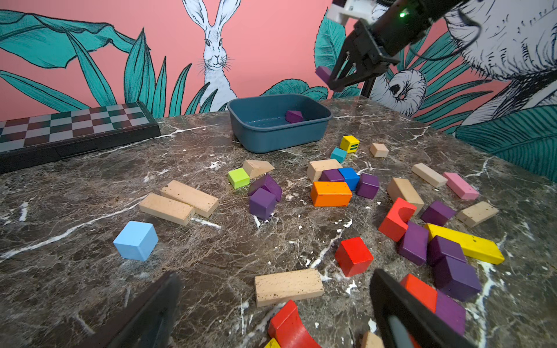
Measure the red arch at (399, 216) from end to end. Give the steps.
Real span ≈ 6.2 cm
Edge pixels: (388, 236), (408, 202)
Apparent span = √((408 − 388)² + (236 − 202)²) = 39 px
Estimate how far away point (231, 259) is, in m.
0.244
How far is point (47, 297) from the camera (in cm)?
19.5
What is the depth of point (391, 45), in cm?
28.6
